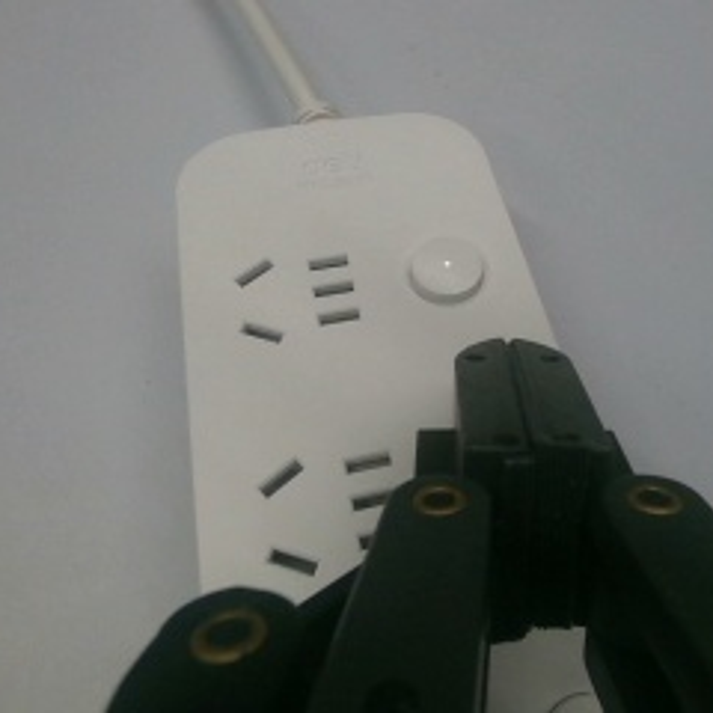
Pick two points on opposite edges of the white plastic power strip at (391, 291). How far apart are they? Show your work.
Physical size ≈ 6.6 cm
Endpoints: (183, 305), (533, 282)
Size in the image = √((533 - 183)² + (305 - 282)²) = 351 px
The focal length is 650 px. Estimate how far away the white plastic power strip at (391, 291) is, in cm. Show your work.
Depth = focal length · physical size / size in the image = 650 · 6.6 / 351 = 12.2 cm
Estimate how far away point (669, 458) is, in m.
0.143
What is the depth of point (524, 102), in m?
0.198
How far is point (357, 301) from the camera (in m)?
0.121
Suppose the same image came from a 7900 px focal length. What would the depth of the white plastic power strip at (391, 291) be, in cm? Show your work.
Depth = focal length · physical size / size in the image = 7900 · 6.6 / 351 = 148.5 cm
